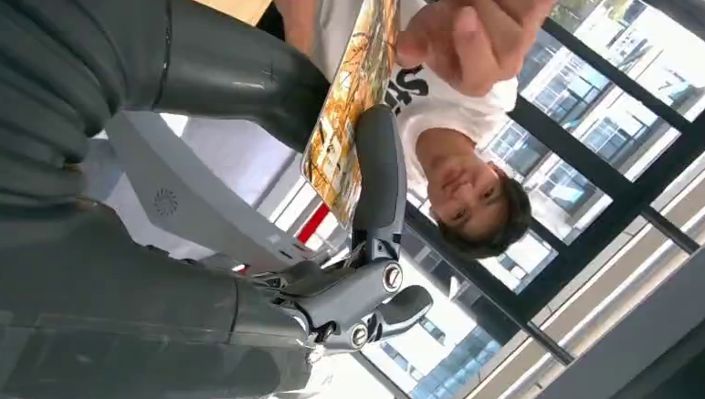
1. What's the depth of point 563,356 in this frame?
From the viewpoint of this photo, point 563,356 is 330 cm away.
2. What is the direct line distance between point 425,233 and point 247,167?
In the real scene, point 425,233 and point 247,167 are separated by 167 cm, point to point.
3. Camera distance of point 455,294?
The distance between the camera and point 455,294 comes out to 376 cm.
4. How far is point 455,294 from point 563,356?
Between point 455,294 and point 563,356, the distance is 102 cm.
5. What distance is point 451,308 from the camera at?
The scene depth at point 451,308 is 379 cm.
6. dist point 451,308 to point 611,39?
The distance from point 451,308 to point 611,39 is 268 cm.
7. From this vantage point, how far off is point 425,233?
Measured from the camera, point 425,233 is 356 cm away.
8. What depth would a depth sensor at the camera report for point 611,39?
The scene depth at point 611,39 is 306 cm.
